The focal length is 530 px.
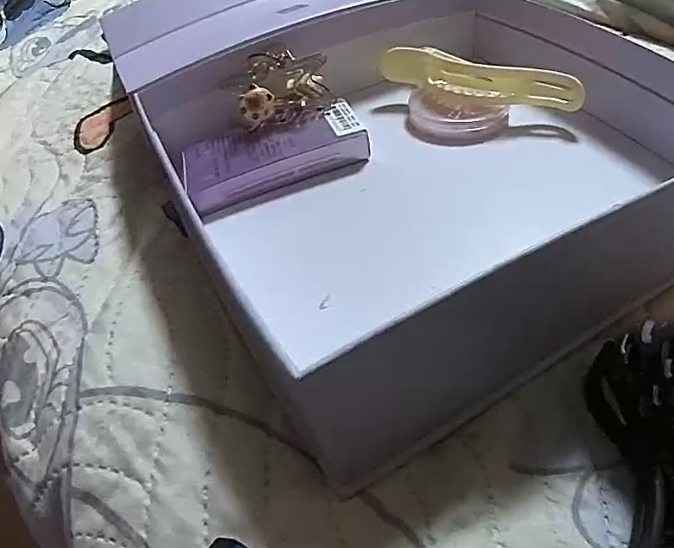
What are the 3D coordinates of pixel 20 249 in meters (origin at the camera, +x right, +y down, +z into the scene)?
(-0.167, -0.022, 0.243)

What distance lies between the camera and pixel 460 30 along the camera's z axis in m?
0.325

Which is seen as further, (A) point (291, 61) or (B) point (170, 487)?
(A) point (291, 61)

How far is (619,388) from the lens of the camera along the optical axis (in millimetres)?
137

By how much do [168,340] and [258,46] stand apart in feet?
0.571

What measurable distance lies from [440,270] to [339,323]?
4.4 centimetres

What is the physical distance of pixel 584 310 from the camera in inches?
6.08

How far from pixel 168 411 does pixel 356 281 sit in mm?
84

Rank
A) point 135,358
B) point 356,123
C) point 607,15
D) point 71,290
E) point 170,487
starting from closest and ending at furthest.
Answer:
point 170,487
point 135,358
point 71,290
point 356,123
point 607,15

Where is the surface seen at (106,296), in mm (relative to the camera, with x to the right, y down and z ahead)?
(-98, 5, 210)

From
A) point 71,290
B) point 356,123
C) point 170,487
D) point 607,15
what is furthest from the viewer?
point 607,15

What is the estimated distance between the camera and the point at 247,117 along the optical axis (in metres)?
0.267

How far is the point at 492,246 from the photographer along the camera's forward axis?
0.674 ft

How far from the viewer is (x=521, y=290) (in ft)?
0.425

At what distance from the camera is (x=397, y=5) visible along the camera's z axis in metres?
0.297

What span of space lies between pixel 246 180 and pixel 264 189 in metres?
0.011

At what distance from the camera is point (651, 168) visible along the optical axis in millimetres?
229

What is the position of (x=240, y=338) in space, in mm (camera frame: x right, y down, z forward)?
(-34, 21, 183)

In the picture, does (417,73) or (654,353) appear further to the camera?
(417,73)

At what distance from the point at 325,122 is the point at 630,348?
0.614ft

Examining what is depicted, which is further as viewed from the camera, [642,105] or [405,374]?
[642,105]

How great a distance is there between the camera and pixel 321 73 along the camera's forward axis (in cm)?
30.3
